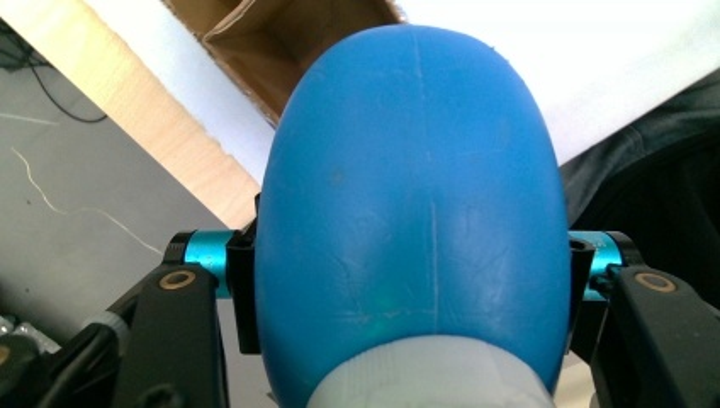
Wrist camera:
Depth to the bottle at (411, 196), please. Roughly 6.4 centimeters
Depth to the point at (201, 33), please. Roughly 20.8 centimeters
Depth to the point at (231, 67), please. Roughly 21.1 centimeters
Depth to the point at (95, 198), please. Roughly 122.8 centimeters
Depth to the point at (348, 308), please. Roughly 6.2 centimeters
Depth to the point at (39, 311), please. Roughly 145.5 centimeters
